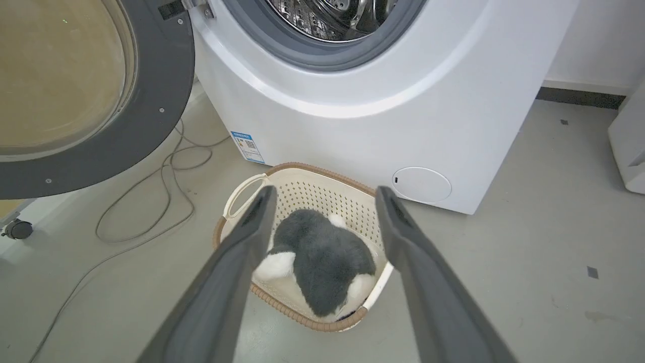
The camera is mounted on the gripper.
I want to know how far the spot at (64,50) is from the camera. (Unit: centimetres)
31.3
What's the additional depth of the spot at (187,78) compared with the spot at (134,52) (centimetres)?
7.9
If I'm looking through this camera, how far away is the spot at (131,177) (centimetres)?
84.0
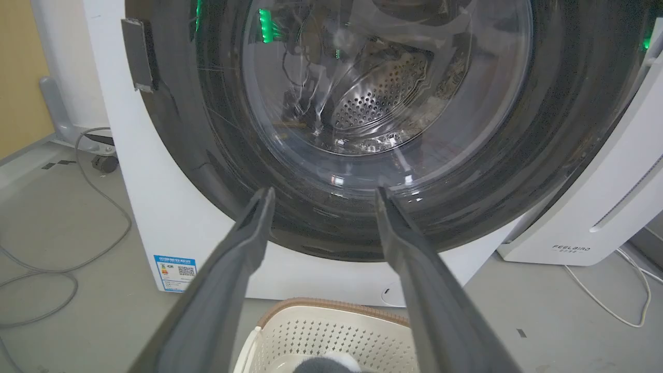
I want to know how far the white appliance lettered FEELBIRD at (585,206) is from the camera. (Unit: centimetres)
61.1
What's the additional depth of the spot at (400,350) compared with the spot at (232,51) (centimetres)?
15.7
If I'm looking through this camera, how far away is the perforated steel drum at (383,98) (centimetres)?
33.9
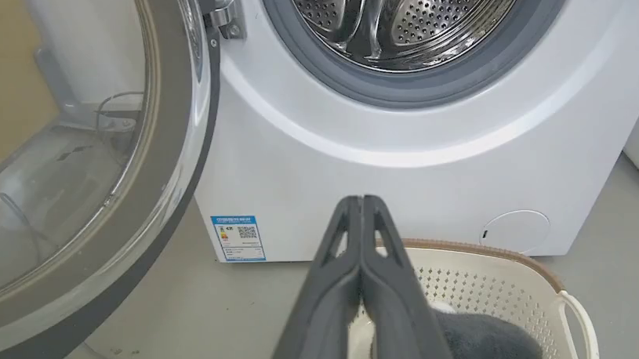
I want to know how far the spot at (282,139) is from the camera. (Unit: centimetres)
50.8
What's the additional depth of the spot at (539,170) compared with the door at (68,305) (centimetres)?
25.0
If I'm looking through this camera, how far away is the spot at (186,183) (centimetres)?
31.6
